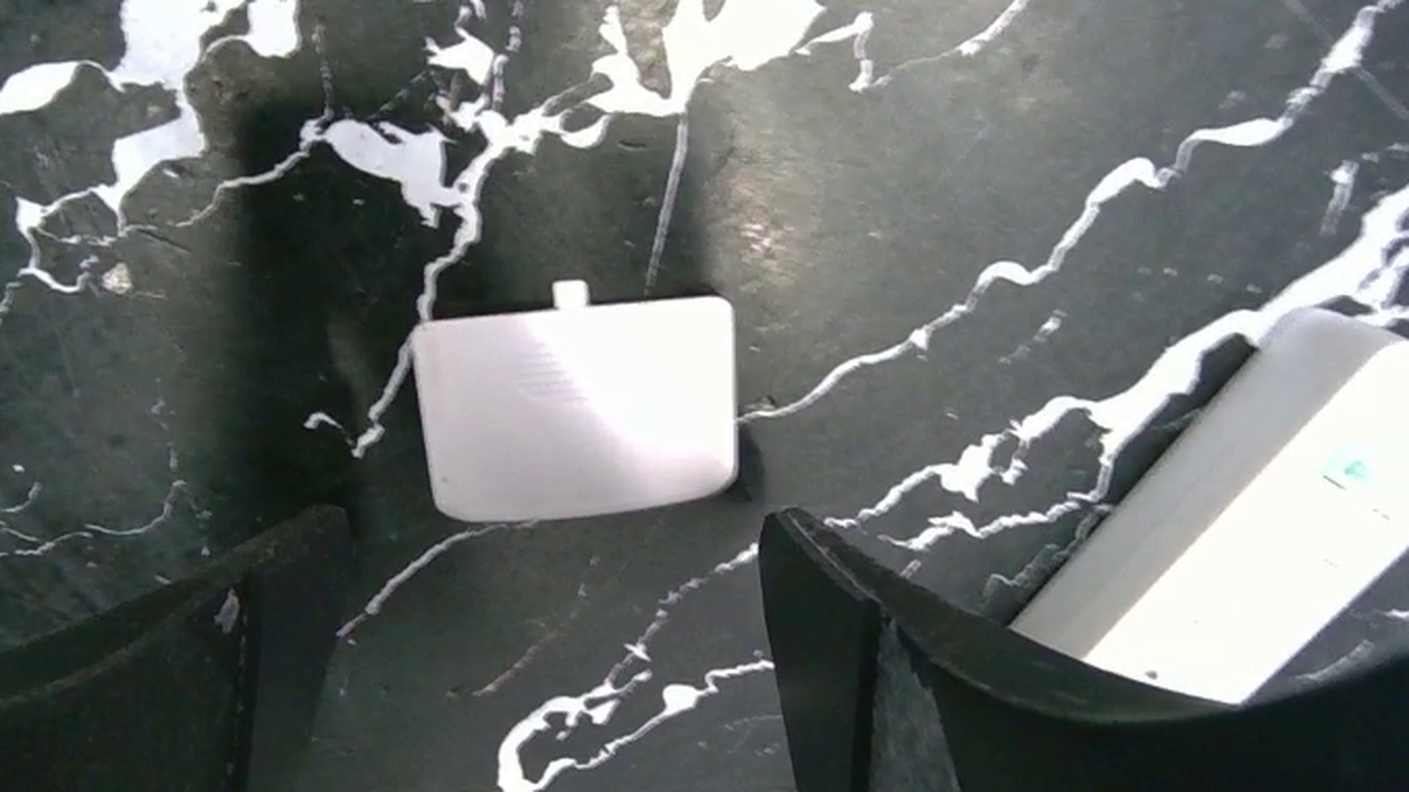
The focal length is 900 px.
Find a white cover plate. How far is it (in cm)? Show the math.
Position in the image: (576, 406)
Endpoints: (422, 416), (736, 381)
Size in the image = √((736 − 422)² + (416 − 381)²) = 316 px
Actual size ≈ 5.0 cm
Distance = focal length × actual size ÷ size in the image = 900 × 5.0 ÷ 316 = 14.2 cm
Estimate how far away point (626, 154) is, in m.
0.131
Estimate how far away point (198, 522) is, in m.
0.149
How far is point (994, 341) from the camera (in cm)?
15.0
